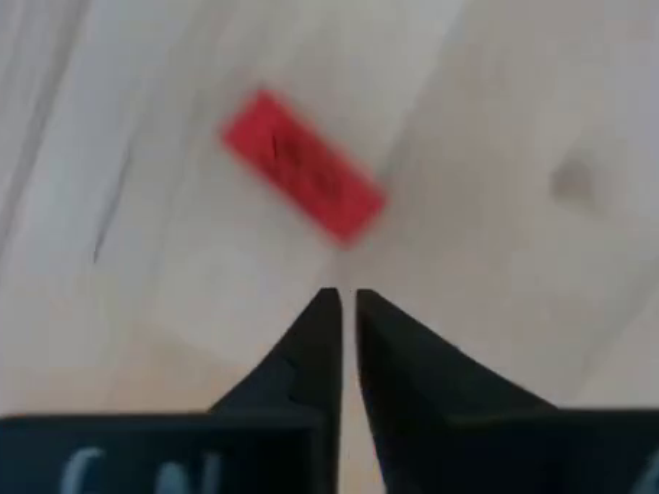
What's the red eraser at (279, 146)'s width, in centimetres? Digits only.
1.8
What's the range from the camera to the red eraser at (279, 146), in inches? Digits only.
5.3
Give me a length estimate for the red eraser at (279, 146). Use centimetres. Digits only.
4.8
